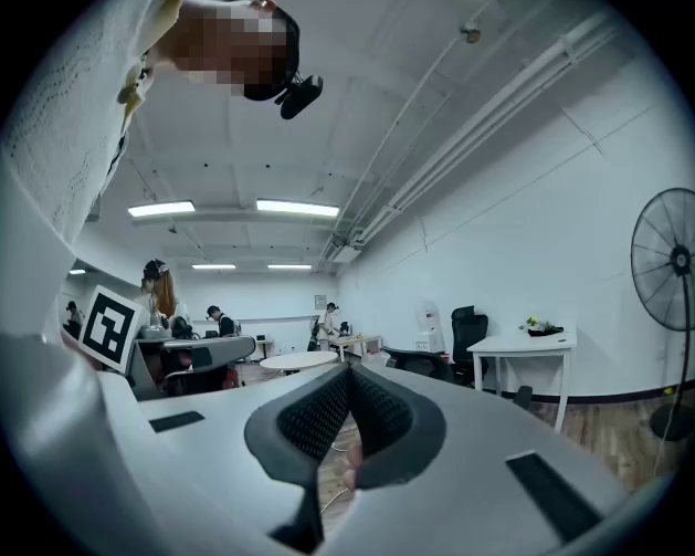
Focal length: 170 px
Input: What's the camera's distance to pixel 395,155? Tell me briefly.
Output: Pixel 395,155 sits about 260 centimeters away.
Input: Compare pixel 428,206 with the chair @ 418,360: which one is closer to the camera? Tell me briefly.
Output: Should be the chair @ 418,360.
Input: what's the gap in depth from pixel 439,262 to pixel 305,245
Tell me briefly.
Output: Pixel 305,245 is 277 centimeters farther back.
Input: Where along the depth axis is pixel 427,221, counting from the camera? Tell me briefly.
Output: Roughly 267 centimeters.
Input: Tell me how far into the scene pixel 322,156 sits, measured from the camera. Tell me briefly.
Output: That's 253 centimeters.
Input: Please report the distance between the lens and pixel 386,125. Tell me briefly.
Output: The camera is 211 centimeters from pixel 386,125.
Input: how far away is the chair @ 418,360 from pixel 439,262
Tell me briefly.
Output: Estimated: 226 centimeters.
